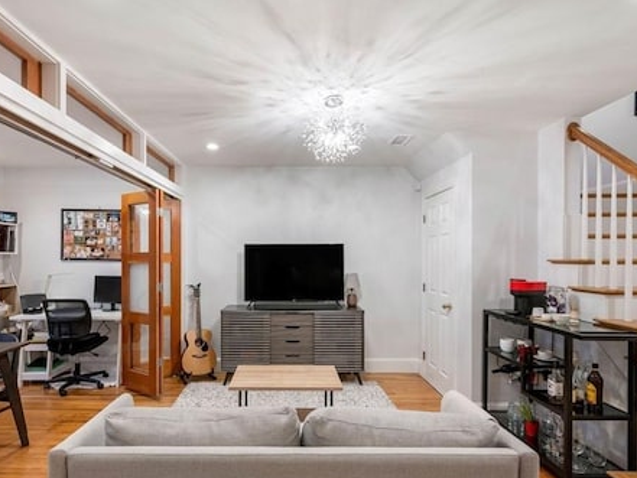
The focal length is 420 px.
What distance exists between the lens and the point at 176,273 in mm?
4765

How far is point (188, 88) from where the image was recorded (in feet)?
8.85

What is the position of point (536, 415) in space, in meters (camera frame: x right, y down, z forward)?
(1.72, 1.42, 3.47)

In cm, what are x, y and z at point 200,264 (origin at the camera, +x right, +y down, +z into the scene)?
(-145, 32, 498)

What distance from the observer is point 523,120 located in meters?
3.59

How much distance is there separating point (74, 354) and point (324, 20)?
4.06m

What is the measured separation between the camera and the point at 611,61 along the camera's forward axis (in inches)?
101

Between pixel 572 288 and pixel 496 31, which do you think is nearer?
pixel 496 31

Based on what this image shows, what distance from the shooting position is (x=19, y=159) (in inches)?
178

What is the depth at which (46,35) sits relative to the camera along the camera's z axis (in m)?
2.03

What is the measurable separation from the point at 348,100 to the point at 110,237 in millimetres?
3544

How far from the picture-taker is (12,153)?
14.1ft

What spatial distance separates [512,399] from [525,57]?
2.85m

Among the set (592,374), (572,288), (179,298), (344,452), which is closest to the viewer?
(344,452)

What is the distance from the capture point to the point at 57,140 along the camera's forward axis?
7.75 ft

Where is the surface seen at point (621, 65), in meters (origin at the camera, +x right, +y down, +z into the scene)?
(1.72, -0.98, 2.62)

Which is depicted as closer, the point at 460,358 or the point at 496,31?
the point at 496,31

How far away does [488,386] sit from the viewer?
3837mm

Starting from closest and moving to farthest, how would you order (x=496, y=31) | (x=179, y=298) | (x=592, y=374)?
1. (x=496, y=31)
2. (x=592, y=374)
3. (x=179, y=298)

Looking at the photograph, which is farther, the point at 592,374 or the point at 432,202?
the point at 432,202

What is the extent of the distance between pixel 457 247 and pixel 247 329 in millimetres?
2300

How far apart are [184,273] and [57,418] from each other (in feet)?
6.53

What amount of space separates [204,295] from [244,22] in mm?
3577
